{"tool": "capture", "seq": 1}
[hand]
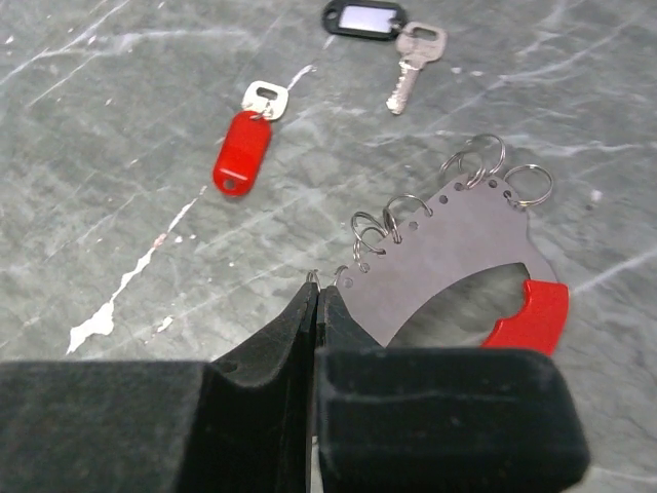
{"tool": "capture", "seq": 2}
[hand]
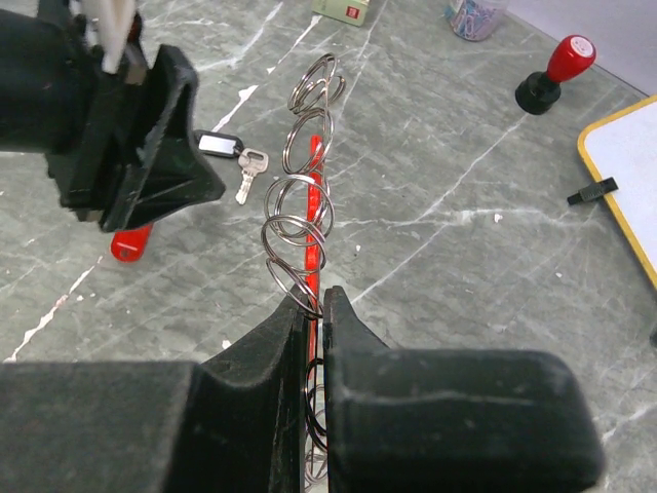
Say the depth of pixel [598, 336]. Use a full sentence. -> From where the picture was taken, pixel [598, 336] is about 14.1 in away.
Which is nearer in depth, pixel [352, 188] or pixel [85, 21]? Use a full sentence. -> Pixel [352, 188] and pixel [85, 21] differ in depth, and the closer of them is pixel [85, 21].
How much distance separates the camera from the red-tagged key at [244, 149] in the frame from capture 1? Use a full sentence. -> In camera coordinates, the red-tagged key at [244, 149] in the frame from capture 1 has a depth of 8.6 in.
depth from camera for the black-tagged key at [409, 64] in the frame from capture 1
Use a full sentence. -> The depth of the black-tagged key at [409, 64] in the frame from capture 1 is 8.5 in.
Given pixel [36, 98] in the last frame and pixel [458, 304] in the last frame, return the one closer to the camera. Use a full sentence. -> Between pixel [36, 98] in the last frame and pixel [458, 304] in the last frame, the one that comes first in depth is pixel [36, 98] in the last frame.
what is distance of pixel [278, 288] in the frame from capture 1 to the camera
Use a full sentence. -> The distance from the camera to pixel [278, 288] in the frame from capture 1 is 8.3 in.
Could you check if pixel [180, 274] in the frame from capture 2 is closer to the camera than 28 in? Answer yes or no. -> Yes
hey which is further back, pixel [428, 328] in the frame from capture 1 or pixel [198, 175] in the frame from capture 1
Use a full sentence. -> Of pixel [428, 328] in the frame from capture 1 and pixel [198, 175] in the frame from capture 1, the one farther from the camera is pixel [198, 175] in the frame from capture 1.
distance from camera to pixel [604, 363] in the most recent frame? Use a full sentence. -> Along the camera's viewing axis, pixel [604, 363] in the most recent frame is 13.8 in out.
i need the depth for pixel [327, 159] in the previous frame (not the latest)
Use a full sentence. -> In camera coordinates, pixel [327, 159] in the previous frame (not the latest) has a depth of 8.5 in.
